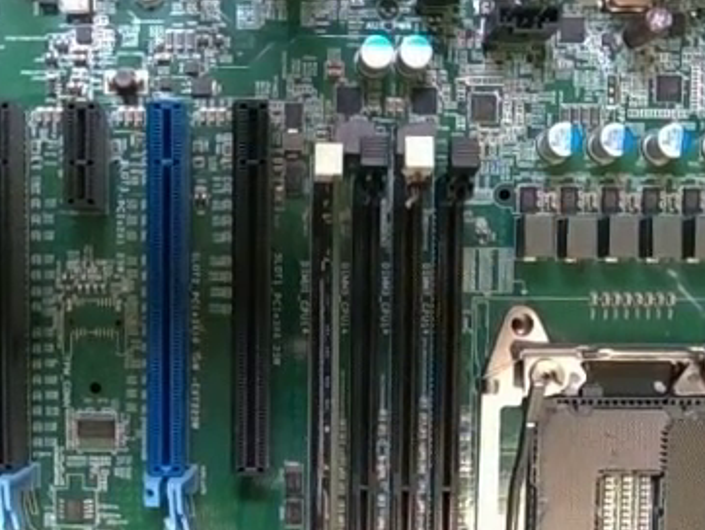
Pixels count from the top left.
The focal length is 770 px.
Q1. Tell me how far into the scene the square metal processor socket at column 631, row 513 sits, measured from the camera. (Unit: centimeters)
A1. 19.9 cm

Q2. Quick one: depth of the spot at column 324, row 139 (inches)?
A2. 7.8 in

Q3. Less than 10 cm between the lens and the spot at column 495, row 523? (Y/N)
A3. N

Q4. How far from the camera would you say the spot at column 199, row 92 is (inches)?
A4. 7.6 in

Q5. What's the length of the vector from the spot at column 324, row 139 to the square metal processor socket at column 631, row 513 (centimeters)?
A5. 12.4 cm

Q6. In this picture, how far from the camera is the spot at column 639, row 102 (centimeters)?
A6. 20.5 cm

